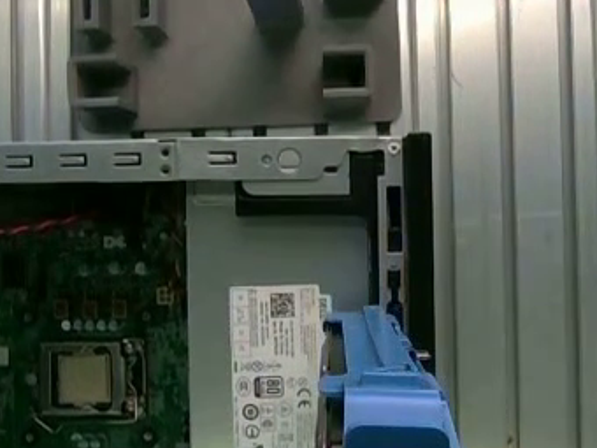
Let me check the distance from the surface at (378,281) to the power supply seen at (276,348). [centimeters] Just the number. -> 5.1
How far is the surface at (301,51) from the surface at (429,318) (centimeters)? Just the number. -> 22.7
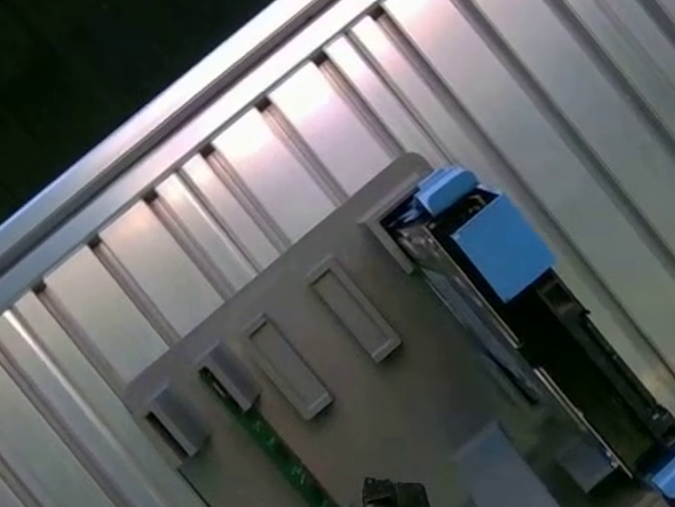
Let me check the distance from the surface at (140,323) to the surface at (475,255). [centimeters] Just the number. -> 22.2
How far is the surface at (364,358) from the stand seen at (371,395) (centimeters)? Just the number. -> 2.0
